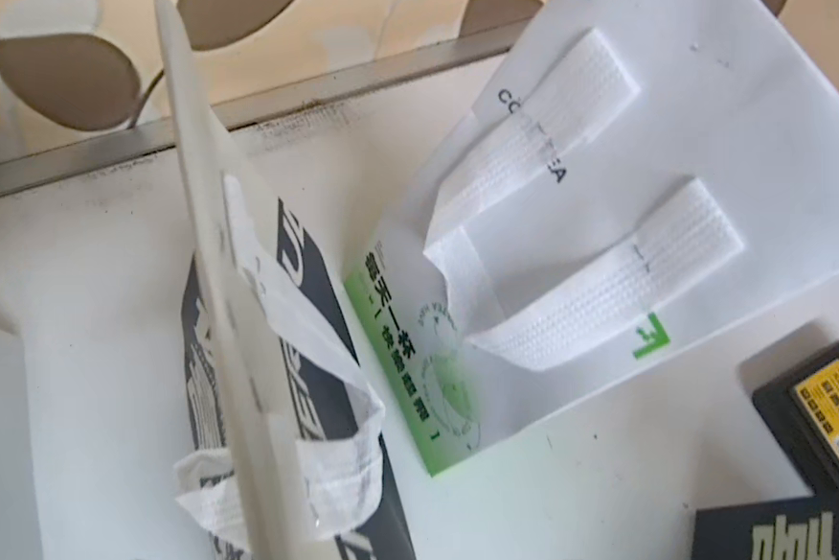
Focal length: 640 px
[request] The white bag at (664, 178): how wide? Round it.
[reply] 0.12 m.
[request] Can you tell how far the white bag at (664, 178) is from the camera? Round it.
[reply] 0.22 m.
